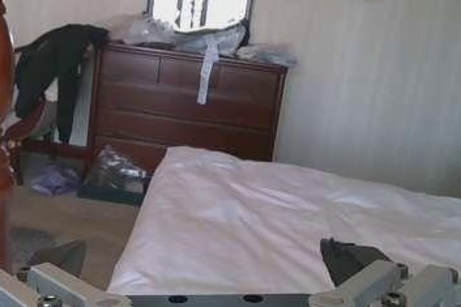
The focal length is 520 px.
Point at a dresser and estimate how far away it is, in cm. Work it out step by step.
Pixel: (146, 111)
Endpoints: (91, 101), (275, 125)
Span in pixels = sqrt((275 - 91)^2 + (125 - 101)^2) = 186 px
Real span: about 115.4 cm
Distance from the camera = focal length * real span / span in pixels = 520 * 115.4 / 186 = 322.6 cm
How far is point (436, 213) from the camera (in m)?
1.491
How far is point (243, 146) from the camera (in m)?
3.226
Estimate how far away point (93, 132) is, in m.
3.263
